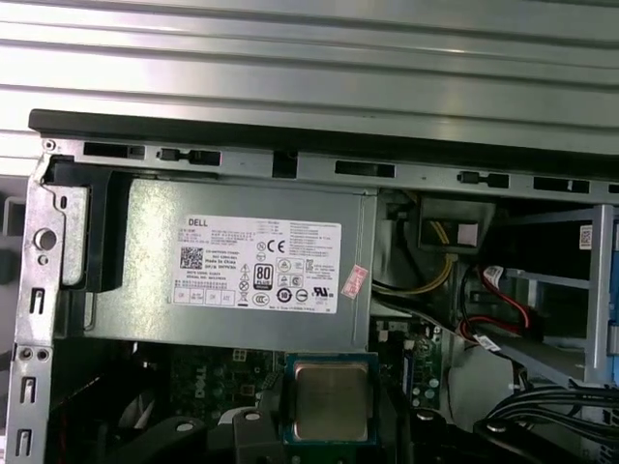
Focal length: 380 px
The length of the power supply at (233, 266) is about 110 mm.
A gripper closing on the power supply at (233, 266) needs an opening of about 77 mm.
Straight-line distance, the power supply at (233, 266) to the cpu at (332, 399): 74 mm.
